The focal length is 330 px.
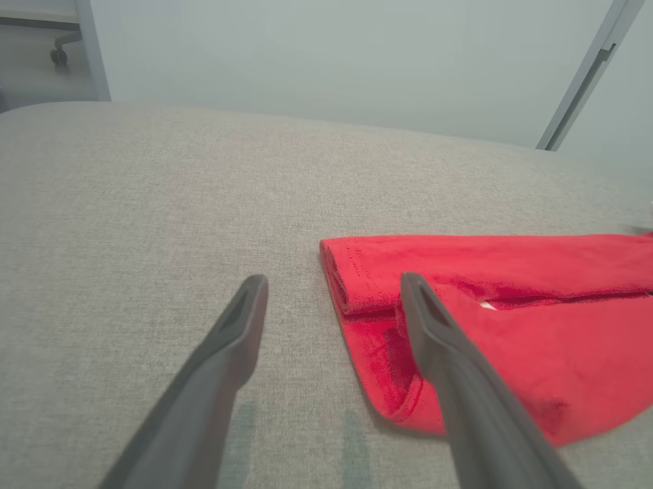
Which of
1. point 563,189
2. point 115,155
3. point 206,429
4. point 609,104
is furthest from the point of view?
point 609,104

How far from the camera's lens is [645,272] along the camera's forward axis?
220mm

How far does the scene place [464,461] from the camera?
6.3cm

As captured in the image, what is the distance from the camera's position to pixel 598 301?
19.6cm

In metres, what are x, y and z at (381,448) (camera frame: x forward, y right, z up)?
(0.144, 0.023, -0.088)

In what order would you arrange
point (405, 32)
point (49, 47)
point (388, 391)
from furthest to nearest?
point (49, 47) → point (405, 32) → point (388, 391)

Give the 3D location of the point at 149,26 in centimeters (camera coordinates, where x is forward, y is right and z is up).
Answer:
(58.3, -31.6, 38.8)

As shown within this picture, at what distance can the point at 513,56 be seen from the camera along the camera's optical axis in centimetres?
63.0

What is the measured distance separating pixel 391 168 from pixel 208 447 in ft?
0.943

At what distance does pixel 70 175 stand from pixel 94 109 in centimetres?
14.7

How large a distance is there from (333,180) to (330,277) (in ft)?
0.384

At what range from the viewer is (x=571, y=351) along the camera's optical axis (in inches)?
6.71

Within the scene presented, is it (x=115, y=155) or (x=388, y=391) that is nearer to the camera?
(x=388, y=391)

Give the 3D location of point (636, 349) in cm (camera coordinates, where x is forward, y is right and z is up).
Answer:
(17.5, 17.1, -5.9)

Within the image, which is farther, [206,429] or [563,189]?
[563,189]

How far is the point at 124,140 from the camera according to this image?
1.000 ft

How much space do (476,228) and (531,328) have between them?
3.89 inches

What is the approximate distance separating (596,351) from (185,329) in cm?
21.5

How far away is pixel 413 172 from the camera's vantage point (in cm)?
31.5

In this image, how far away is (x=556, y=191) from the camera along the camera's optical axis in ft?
1.072

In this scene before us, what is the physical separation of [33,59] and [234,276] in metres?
2.149

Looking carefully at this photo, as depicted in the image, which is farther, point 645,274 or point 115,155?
point 115,155

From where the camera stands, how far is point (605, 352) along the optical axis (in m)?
0.172
